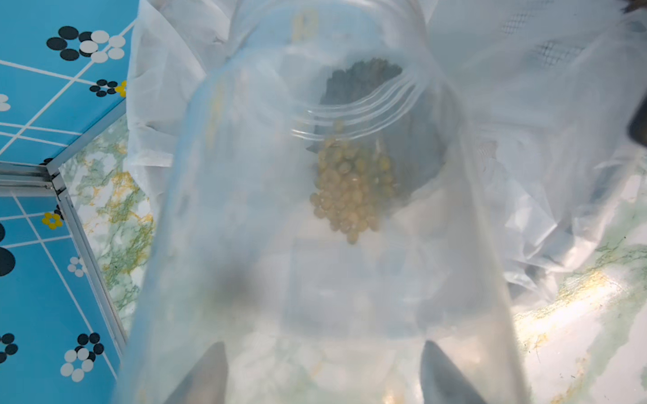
Operator: Does the gap between the lens and point (582, 322) exceed 500 millimeters? Return a boolean.
Robot: false
Operator: Does the gap between the lens and point (576, 338) exceed 800 millimeters? Return a boolean.
Robot: false
Operator: Does the gap between the lens and point (640, 368) exceed 800 millimeters? Return a boolean.
Robot: false
Operator: Does the gap between the lens and point (85, 51) exceed 200 millimeters? Return a boolean.
Robot: true
Operator: Does the gap between the lens and point (556, 329) exceed 720 millimeters? Return a boolean.
Robot: false
Operator: Does the gap between the lens and point (64, 312) exceed 300 millimeters? Return a boolean.
Robot: true
Operator: Please estimate how far point (640, 368) lies from point (582, 322). Use millimeters. Reply in plain English.
Robot: They're about 68 millimeters apart.
Operator: Find out if point (565, 295) is farther than 200 millimeters from the camera
Return a boolean.
Robot: true
